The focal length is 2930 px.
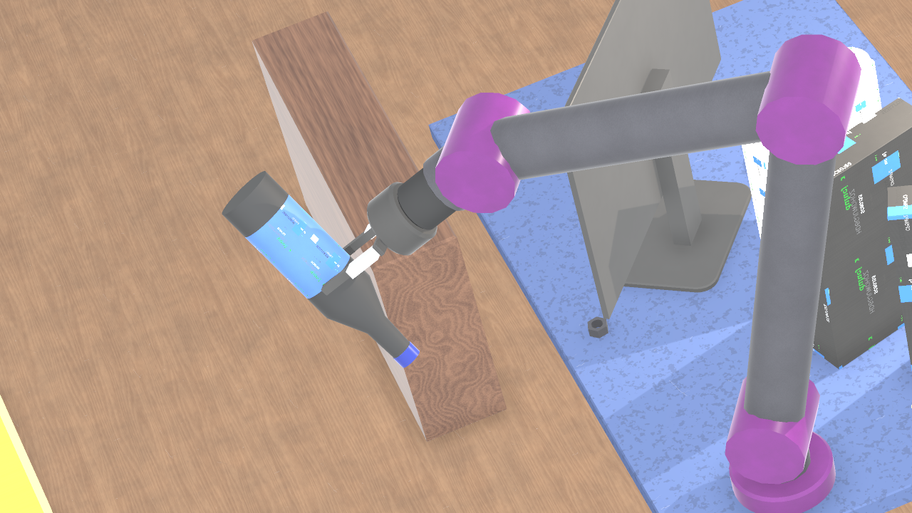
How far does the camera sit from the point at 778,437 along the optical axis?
3.577 meters

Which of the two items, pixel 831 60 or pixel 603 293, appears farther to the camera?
pixel 603 293

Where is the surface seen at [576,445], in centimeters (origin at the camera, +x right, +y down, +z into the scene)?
(20.0, 31.5, 488.8)

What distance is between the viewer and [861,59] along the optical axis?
3799mm

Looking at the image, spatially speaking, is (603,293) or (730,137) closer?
(730,137)

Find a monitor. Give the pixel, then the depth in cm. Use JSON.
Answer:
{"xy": [657, 197], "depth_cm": 399.6}

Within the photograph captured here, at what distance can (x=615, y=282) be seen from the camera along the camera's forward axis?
3865 mm

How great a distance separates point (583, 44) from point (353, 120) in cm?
82.6

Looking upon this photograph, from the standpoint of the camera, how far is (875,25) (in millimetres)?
5546

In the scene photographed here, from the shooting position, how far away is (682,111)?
3.320 m

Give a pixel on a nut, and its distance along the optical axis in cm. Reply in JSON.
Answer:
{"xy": [598, 330], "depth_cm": 396.9}

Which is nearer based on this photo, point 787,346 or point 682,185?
point 787,346

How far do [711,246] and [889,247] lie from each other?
0.343m

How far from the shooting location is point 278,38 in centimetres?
523.4

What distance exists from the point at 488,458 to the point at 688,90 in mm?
1677

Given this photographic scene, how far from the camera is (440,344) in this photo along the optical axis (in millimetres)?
4849

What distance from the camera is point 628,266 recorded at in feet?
12.818

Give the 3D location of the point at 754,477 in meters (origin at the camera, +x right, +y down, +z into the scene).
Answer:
(0.370, 0.274, 3.639)

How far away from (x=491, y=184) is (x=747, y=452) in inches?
18.48
